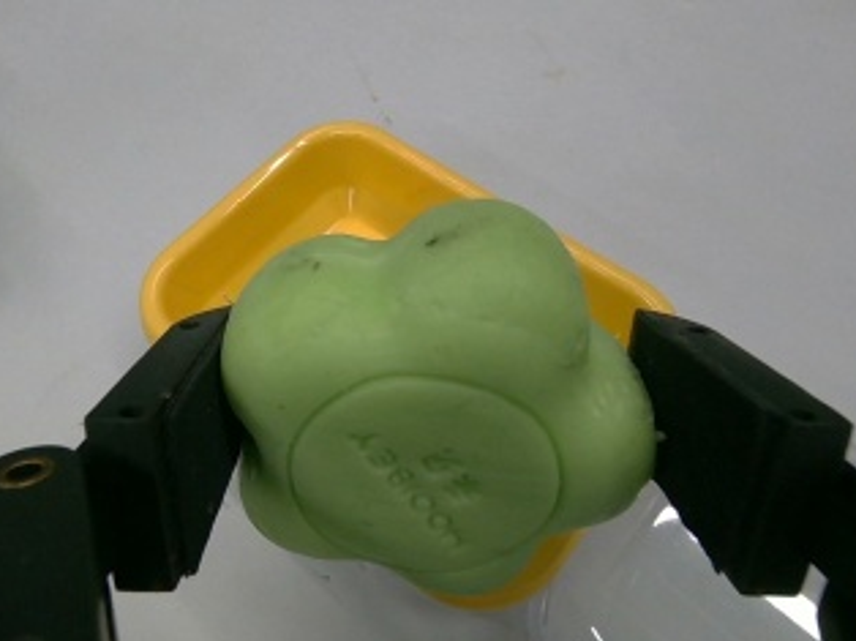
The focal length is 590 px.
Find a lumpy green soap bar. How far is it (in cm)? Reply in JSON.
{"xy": [437, 399], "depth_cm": 7.1}
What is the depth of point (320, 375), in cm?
7.2
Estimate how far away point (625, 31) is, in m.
0.247
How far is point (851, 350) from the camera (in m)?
0.176
